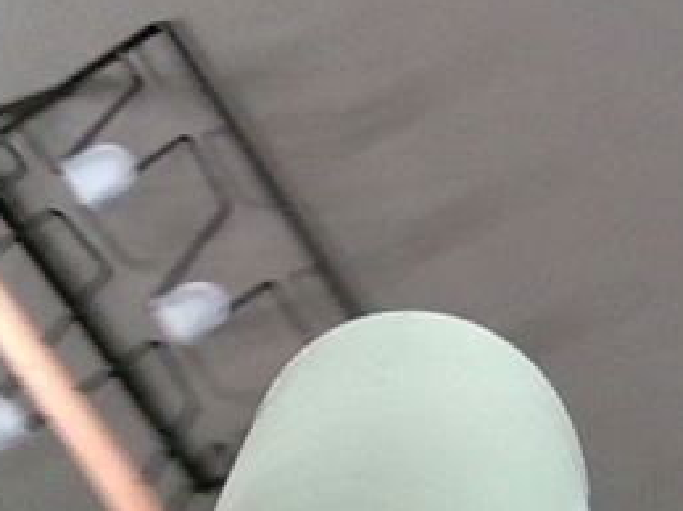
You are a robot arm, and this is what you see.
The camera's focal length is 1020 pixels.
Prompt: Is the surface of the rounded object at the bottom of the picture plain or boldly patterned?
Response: Plain, with no bold pattern

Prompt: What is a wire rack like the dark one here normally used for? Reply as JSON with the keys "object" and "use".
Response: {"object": "wire rack", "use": "holding or organizing items"}

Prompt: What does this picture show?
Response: A blurry view of a dark wire rack with white rounded pieces on a grey surface, with a pale green rounded object at the bottom and an orange-pink bar at the lower left.

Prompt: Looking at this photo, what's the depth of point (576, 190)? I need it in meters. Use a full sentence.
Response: Point (576, 190) lies at roughly 0.524 meters from the camera.

